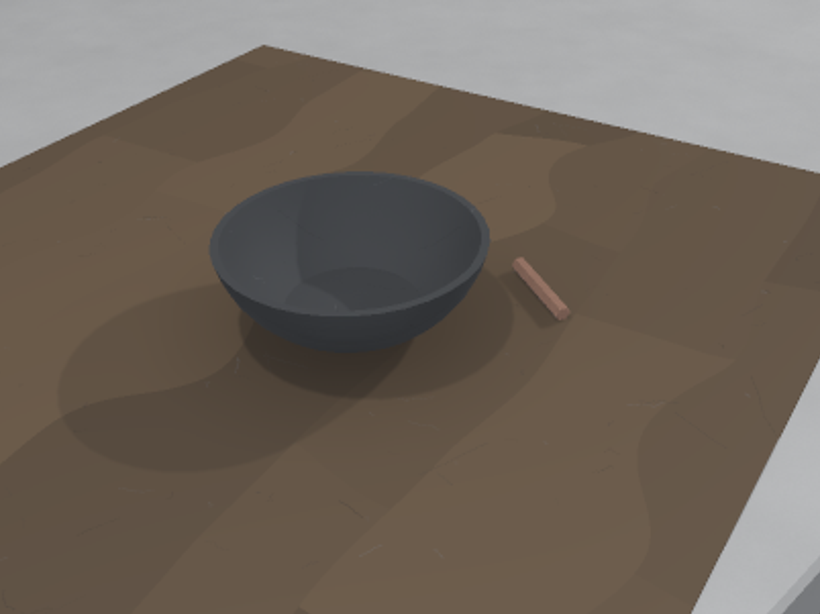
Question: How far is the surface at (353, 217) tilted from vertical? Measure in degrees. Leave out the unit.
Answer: 33

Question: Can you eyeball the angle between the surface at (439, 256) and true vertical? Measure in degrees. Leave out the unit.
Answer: 39

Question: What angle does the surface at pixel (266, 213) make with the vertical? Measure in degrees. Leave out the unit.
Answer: 20

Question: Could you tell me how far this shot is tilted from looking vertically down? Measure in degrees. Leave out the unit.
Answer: 55

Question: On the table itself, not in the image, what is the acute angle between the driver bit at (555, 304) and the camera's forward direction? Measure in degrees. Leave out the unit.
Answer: 20

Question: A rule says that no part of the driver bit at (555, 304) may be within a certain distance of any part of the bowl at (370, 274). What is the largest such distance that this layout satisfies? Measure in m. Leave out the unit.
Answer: 0.028

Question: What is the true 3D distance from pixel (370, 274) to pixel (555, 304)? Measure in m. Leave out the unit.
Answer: 0.072

